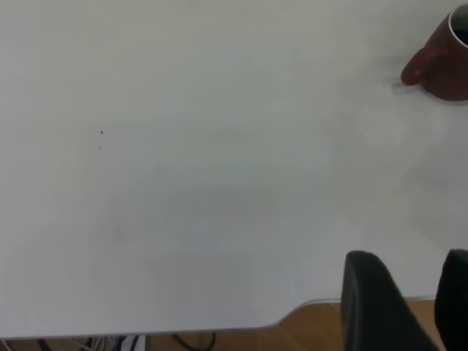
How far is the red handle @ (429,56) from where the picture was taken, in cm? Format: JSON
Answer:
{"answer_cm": 52}
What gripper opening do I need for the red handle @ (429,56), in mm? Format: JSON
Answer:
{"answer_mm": 25}
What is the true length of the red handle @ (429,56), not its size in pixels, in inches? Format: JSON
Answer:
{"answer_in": 2}
